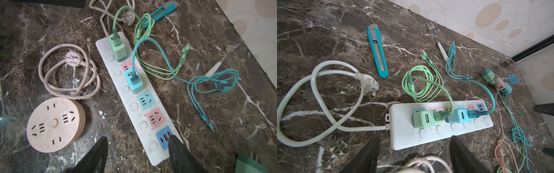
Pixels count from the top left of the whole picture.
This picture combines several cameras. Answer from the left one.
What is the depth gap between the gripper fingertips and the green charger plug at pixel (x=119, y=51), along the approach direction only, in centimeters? 14.9cm
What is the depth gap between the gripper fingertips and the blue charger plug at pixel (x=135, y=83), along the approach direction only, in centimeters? 10.1cm
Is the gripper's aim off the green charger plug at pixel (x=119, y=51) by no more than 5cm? no
